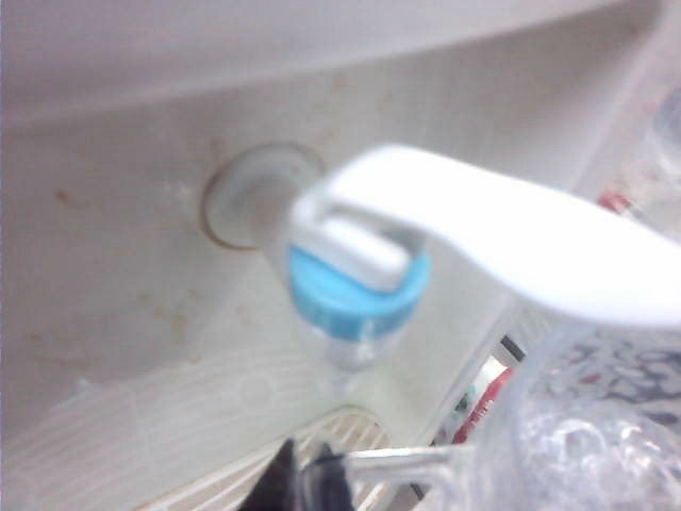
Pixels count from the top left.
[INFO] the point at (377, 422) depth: 26.2 centimetres.
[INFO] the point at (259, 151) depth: 11.0 centimetres.
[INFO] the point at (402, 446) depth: 25.6 centimetres.
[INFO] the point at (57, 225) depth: 9.7 centimetres.
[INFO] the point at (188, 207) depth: 11.1 centimetres.
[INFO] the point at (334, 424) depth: 25.8 centimetres.
